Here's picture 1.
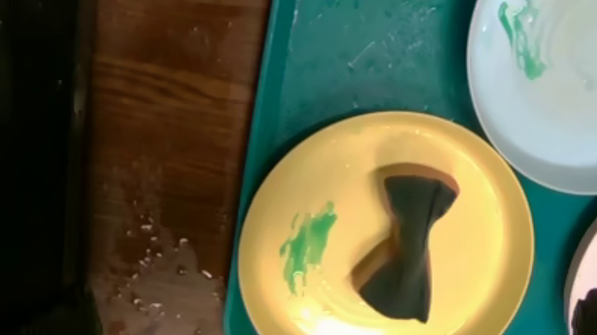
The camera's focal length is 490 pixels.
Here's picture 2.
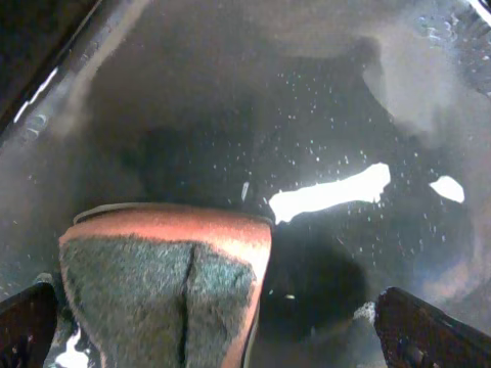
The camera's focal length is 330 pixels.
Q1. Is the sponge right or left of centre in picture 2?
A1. left

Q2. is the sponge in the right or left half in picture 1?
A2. right

